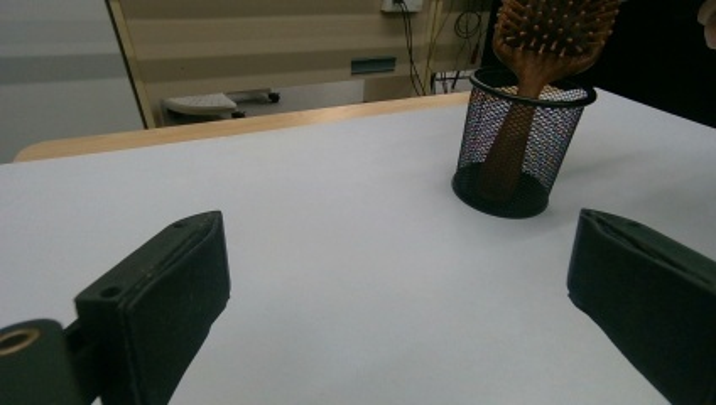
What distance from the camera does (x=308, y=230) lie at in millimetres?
266

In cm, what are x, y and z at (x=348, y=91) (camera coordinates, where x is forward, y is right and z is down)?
(226.7, -5.0, -68.1)

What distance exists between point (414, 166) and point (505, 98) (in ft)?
0.399

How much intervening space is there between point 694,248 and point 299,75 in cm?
137.8

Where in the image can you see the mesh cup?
[522, 144]

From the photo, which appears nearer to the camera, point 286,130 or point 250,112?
point 286,130

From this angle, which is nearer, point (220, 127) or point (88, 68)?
point (220, 127)

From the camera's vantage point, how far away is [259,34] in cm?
129.5

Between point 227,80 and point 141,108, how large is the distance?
30.7 centimetres

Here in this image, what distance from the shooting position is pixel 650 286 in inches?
2.62

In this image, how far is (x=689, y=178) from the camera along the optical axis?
1.192 ft

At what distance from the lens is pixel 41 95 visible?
1.073 metres

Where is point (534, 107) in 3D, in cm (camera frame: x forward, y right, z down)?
(24.3, 11.9, -6.3)

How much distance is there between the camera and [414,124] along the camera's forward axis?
442 mm

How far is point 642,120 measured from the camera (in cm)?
49.3

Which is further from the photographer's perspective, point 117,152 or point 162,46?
point 162,46

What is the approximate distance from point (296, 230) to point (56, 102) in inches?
49.03

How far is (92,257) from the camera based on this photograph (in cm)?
23.2

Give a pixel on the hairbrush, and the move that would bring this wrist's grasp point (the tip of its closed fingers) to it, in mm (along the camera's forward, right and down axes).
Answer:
[553,37], offset (153, 133, -127)
